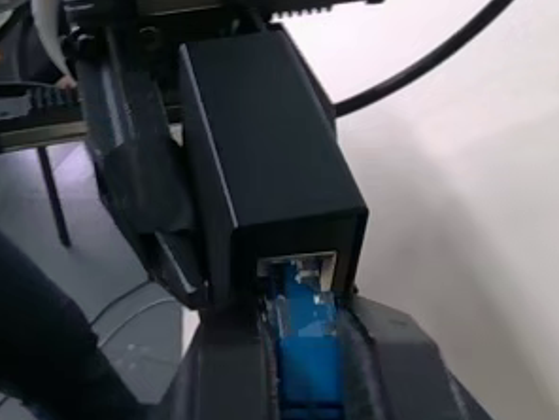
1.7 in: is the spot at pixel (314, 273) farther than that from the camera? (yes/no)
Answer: Yes.
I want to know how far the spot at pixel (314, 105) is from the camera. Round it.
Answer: Roughly 0.11 m.
